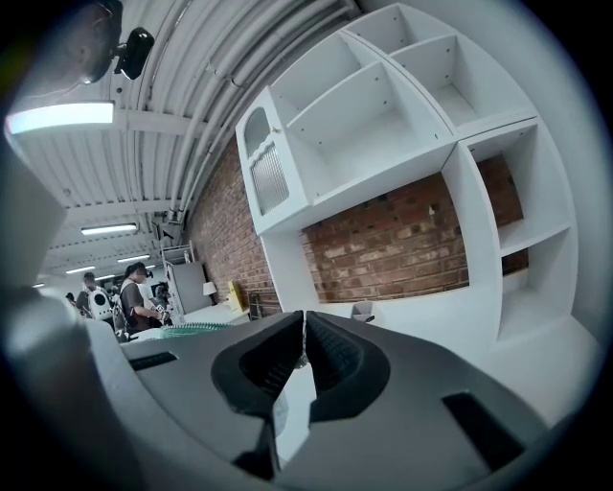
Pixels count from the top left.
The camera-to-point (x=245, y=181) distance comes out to 0.607m.
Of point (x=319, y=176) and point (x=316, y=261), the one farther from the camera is point (x=316, y=261).
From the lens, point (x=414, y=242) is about 0.519m away.
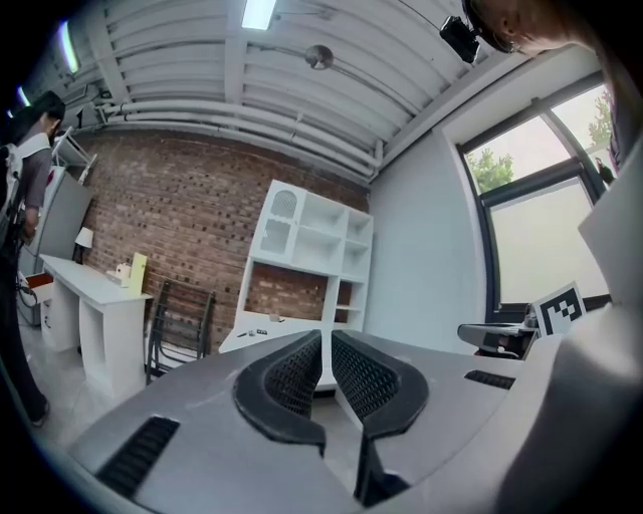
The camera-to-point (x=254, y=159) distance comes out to 1.427m.
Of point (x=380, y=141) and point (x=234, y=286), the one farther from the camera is point (x=380, y=141).
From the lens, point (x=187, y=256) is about 1.054m away.
